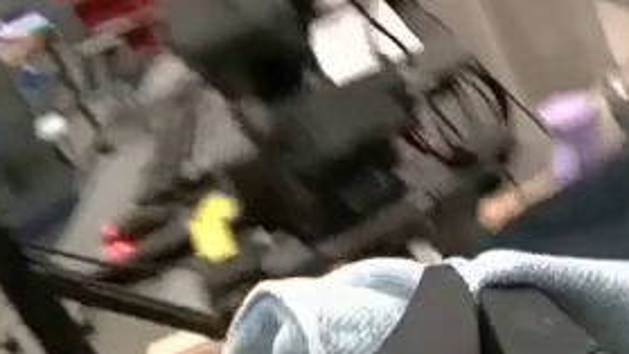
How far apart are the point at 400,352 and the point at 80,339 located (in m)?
0.801

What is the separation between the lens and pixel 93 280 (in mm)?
825

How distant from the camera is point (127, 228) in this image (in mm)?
1293

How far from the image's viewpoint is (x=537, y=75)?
2697 millimetres

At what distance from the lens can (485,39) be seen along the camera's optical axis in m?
2.635

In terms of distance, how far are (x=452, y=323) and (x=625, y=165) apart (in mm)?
555

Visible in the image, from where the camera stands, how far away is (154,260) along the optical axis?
1208mm

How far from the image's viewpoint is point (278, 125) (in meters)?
0.443

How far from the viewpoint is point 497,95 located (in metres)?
1.591

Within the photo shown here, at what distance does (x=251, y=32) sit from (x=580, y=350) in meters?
0.358

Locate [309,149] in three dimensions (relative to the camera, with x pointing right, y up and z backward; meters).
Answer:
(-0.002, 0.016, -0.441)

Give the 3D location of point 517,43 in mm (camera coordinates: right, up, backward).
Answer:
(759, 495, -2657)

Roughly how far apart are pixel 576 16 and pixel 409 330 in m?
2.826

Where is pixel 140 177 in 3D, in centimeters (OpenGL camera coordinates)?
(-35.3, 0.0, -153.6)

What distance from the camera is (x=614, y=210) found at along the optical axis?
568 mm

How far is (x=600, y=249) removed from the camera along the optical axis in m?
0.545
